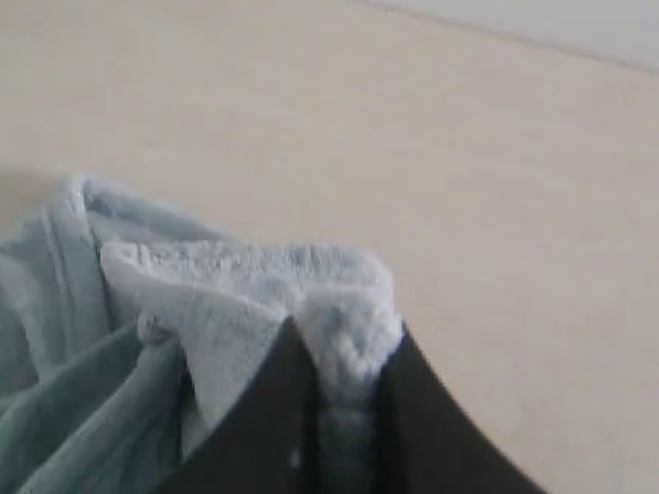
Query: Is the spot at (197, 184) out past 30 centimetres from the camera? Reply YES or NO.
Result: YES
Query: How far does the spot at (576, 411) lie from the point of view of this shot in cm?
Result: approx. 45.9 centimetres
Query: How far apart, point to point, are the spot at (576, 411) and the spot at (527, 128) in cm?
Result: approx. 21.0 centimetres
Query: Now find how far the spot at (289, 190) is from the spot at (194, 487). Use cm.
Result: approx. 43.1 centimetres
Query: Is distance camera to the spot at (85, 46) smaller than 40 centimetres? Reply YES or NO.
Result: NO
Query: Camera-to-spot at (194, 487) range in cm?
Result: approx. 7.5 centimetres
